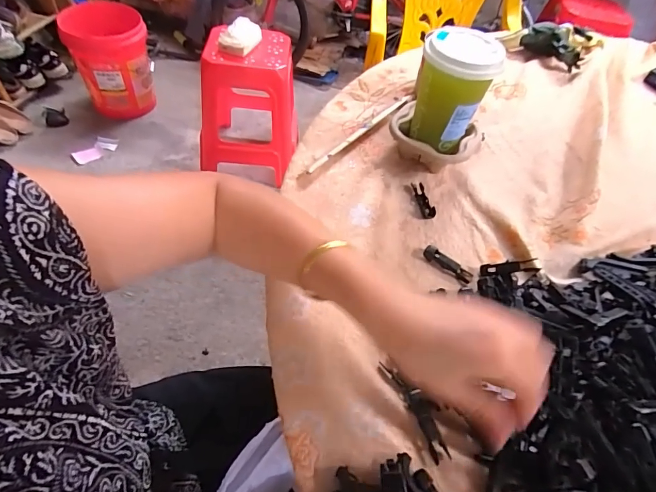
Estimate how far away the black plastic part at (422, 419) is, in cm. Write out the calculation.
Endpoints: (380, 362), (438, 464)
True size ≈ 9.8 cm
Size in the image = sqrt((438 - 380)^2 + (464 - 362)^2) = 117 px
Focal length ≈ 390 px
Distance from the camera = focal length * true size / size in the image = 390 * 9.8 / 117 = 32.7 cm
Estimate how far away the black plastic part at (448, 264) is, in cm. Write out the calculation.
Endpoints: (424, 249), (470, 282)
True size ≈ 6.1 cm
Size in the image = sqrt((470 - 424)^2 + (282 - 249)^2) = 57 px
Distance from the camera = focal length * true size / size in the image = 390 * 6.1 / 57 = 41.7 cm
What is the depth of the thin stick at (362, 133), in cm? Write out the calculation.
Endpoints: (304, 173), (411, 94)
True size ≈ 18.5 cm
Size in the image = sqrt((411 - 304)^2 + (173 - 94)^2) = 133 px
Distance from the camera = focal length * true size / size in the image = 390 * 18.5 / 133 = 54.2 cm
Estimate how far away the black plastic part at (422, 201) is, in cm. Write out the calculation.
Endpoints: (414, 183), (430, 219)
True size ≈ 4.7 cm
Size in the image = sqrt((430 - 414)^2 + (219 - 183)^2) = 39 px
Distance from the camera = focal length * true size / size in the image = 390 * 4.7 / 39 = 47.0 cm
